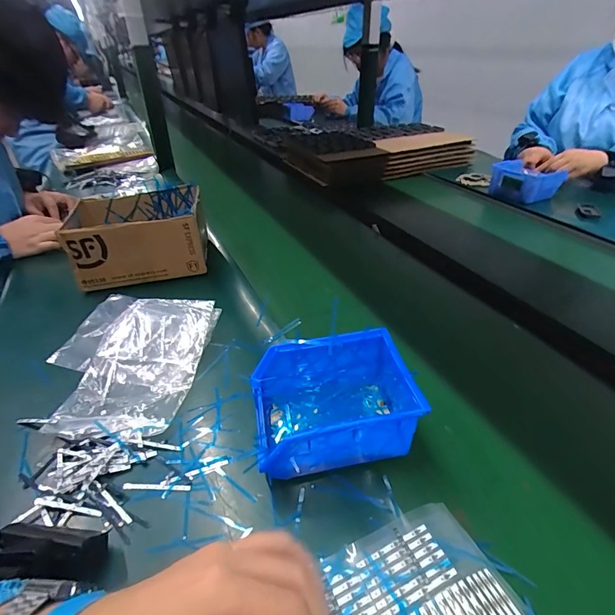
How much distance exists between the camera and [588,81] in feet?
3.59

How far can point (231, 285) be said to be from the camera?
60.0 centimetres

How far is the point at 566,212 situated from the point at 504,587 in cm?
109.8

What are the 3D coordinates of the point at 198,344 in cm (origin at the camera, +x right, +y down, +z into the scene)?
(-13.1, 4.4, 45.7)

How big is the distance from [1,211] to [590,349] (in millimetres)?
1008

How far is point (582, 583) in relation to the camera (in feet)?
0.91

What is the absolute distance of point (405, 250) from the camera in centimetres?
72.4

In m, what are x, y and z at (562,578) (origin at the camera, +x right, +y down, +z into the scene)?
(0.186, 0.198, 0.277)

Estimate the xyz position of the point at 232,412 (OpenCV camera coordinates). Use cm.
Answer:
(-7.9, 11.0, 39.7)

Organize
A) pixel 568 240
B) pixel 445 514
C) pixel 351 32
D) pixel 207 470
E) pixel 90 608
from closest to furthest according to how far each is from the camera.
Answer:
pixel 90 608 → pixel 445 514 → pixel 207 470 → pixel 568 240 → pixel 351 32

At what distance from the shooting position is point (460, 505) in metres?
0.32

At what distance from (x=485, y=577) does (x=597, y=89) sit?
1.33 meters

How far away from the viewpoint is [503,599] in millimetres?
256

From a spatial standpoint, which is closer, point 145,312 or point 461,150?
point 145,312

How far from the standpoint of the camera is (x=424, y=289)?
2.216 feet

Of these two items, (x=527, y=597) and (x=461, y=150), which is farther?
(x=461, y=150)

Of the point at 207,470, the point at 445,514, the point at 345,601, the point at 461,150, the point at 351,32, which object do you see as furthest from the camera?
the point at 351,32

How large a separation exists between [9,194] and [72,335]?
49.7 cm

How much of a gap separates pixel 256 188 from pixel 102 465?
119.1 centimetres

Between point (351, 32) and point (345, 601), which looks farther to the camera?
point (351, 32)

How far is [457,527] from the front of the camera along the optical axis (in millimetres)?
302

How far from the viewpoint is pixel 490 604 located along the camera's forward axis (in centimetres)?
25.0

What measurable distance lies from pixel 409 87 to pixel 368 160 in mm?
1025
